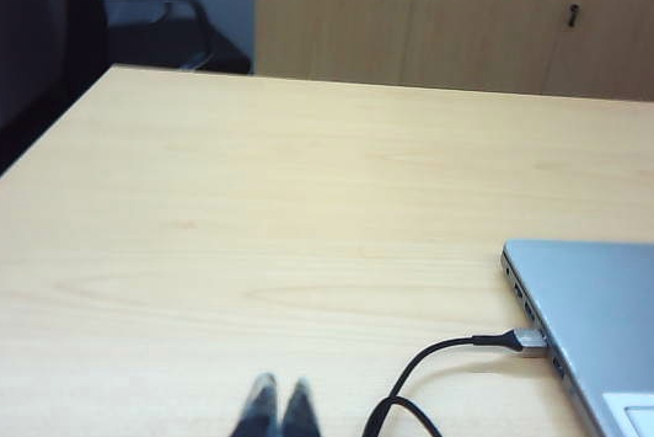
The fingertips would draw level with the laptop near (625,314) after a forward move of 18 cm.
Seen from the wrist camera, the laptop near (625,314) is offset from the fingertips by 18 cm right.
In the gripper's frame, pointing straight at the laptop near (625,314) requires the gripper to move down.
